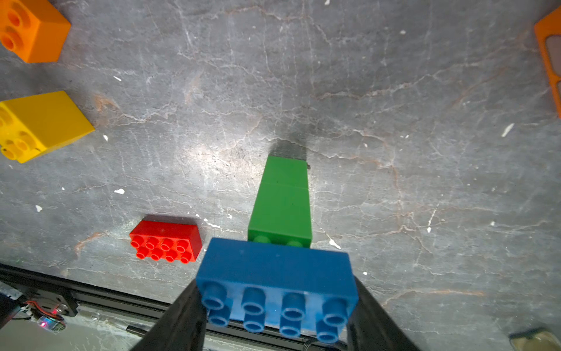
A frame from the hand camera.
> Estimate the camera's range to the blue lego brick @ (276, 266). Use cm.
8.1
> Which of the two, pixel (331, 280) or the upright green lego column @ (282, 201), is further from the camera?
upright green lego column @ (282, 201)
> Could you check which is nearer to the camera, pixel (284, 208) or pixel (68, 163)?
pixel (284, 208)
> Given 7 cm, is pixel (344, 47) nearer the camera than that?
no
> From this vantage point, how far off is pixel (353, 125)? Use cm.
14.1
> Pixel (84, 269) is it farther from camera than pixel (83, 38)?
yes
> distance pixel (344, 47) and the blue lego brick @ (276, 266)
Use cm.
12.2
